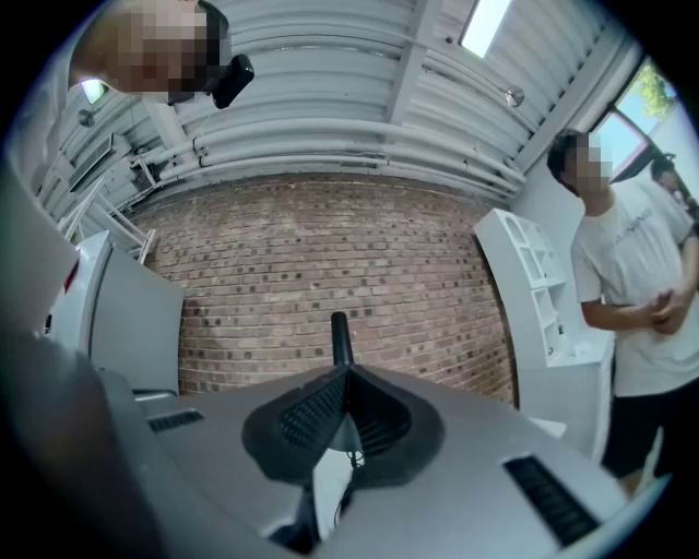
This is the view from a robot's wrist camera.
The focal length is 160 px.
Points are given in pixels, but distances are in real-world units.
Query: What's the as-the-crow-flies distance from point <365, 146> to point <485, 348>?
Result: The actual distance between point <365, 146> and point <485, 348> is close to 170.3cm.
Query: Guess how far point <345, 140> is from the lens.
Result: Seen from the camera, point <345, 140> lies at a depth of 104.0cm.
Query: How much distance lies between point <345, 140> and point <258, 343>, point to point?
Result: The Euclidean distance from point <345, 140> to point <258, 343> measures 149.4cm.
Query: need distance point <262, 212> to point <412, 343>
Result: The distance of point <262, 212> from point <412, 343> is about 127.4cm.
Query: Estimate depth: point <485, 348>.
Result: Point <485, 348> is at a depth of 88.1cm.
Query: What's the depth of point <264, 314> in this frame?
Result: Seen from the camera, point <264, 314> lies at a depth of 79.6cm.
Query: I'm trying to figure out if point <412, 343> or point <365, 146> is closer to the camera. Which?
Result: From the camera's viewpoint, the closer of point <412, 343> and point <365, 146> is point <412, 343>.
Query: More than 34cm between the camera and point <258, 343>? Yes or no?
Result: Yes.
